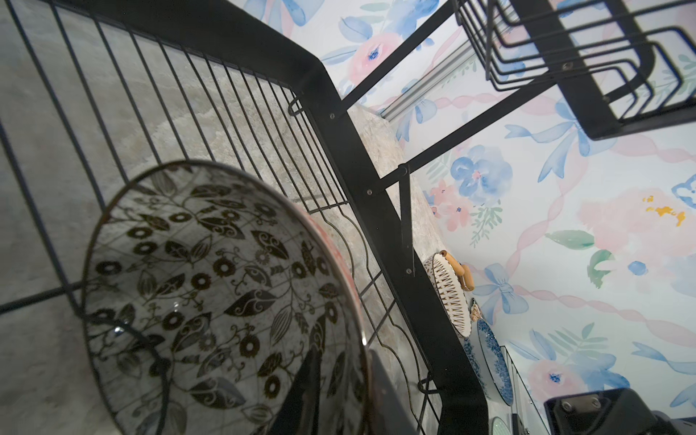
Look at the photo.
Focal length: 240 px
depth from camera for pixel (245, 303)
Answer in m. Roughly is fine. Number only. 0.13
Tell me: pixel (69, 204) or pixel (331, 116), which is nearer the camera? pixel (69, 204)
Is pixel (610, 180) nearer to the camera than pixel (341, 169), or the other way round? pixel (341, 169)
